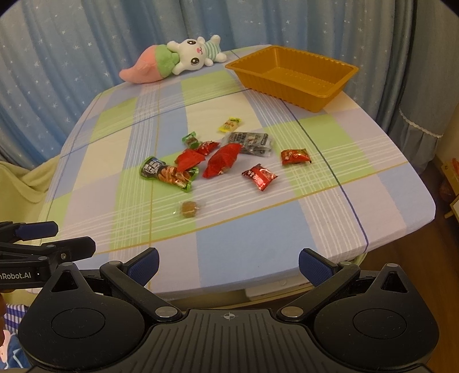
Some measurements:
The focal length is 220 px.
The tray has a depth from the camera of 486 mm.
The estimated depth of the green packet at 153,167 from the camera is 358 mm.
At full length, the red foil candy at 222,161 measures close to 75 mm.
